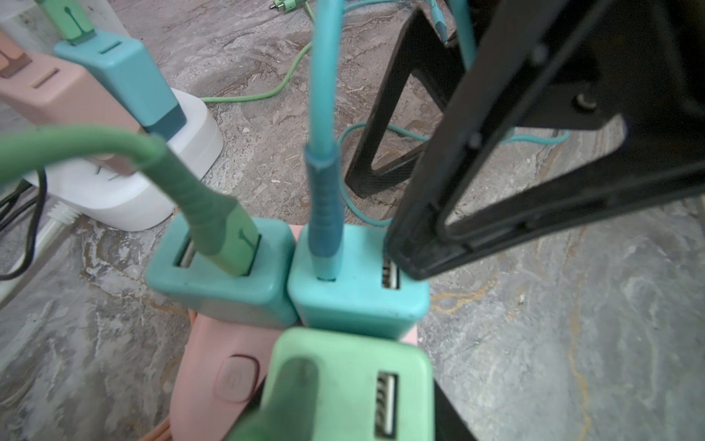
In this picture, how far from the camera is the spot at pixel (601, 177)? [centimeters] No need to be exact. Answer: 6 centimeters.
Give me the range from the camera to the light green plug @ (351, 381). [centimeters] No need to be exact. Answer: 6 centimeters.
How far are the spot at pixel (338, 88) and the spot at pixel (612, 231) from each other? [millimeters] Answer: 230 millimeters.
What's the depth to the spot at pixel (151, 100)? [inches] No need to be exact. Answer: 5 inches.
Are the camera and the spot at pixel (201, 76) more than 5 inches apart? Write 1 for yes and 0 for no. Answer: 1
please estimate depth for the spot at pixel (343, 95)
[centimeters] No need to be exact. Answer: 23 centimeters.
